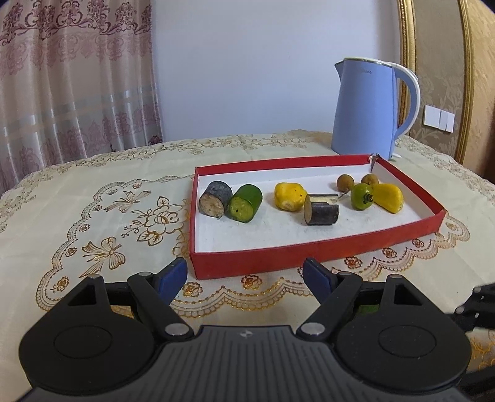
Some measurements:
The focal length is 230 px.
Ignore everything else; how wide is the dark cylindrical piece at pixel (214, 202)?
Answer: 3.1 cm
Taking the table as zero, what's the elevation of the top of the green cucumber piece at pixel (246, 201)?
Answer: 3.4 cm
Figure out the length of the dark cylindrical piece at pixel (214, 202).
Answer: 4.5 cm
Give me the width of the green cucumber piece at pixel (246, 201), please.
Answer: 3.1 cm
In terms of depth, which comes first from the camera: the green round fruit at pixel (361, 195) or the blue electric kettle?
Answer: The green round fruit
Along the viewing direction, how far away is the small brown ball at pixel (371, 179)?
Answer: 31.1 cm
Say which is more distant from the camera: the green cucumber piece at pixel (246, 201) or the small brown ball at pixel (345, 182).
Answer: The small brown ball
